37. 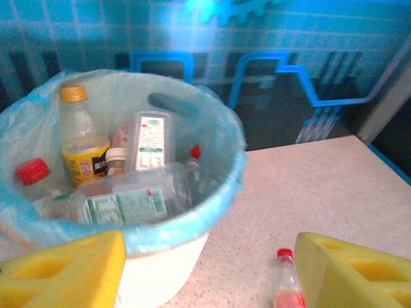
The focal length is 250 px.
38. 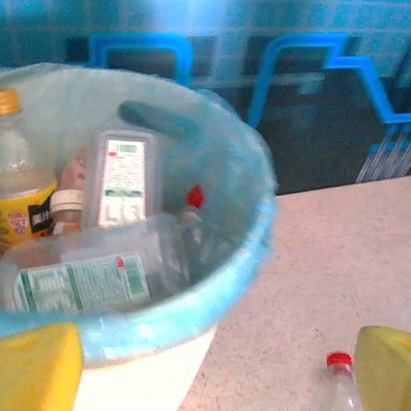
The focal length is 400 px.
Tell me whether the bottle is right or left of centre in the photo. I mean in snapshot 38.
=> Left.
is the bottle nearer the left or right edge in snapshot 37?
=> Left.
